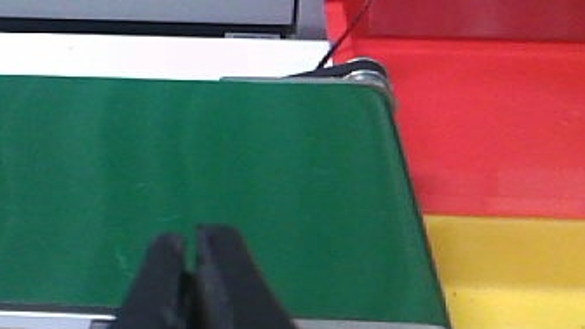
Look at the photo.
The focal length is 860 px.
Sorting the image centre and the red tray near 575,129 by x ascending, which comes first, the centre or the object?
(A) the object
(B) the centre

B

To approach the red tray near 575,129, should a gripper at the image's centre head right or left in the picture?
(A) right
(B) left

A

